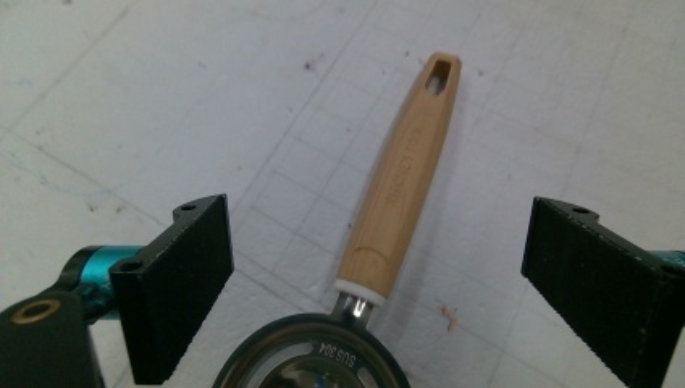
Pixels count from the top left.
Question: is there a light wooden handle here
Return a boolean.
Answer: True

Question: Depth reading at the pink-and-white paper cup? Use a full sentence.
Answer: I can't tell, because I don't see any pink-and-white paper cup.

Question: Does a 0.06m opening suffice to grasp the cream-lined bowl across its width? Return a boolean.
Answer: No cream-lined bowl in view, so I can't say.

